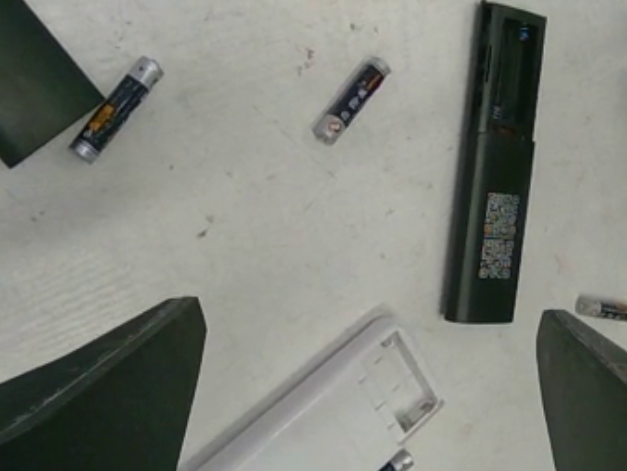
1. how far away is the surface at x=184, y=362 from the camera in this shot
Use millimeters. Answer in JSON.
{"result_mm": 145}
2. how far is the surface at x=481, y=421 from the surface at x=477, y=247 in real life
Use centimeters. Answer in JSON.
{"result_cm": 9.7}
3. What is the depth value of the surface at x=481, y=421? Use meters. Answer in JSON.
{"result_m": 0.367}
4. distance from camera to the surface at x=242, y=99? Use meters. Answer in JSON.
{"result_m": 0.292}
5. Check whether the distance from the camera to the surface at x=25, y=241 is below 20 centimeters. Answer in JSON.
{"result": false}
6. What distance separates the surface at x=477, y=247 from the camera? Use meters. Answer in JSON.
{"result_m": 0.334}
